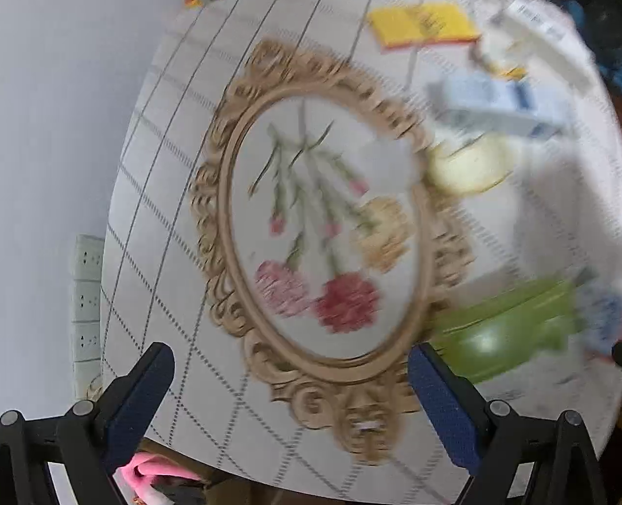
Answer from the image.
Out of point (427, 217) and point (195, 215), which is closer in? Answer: Point (427, 217)
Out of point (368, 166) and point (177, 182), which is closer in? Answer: Point (368, 166)
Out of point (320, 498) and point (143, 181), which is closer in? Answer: Point (320, 498)
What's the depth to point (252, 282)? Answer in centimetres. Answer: 22.3 cm
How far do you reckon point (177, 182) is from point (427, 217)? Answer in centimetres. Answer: 21.4 cm
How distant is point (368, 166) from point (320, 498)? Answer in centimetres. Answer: 27.4 cm
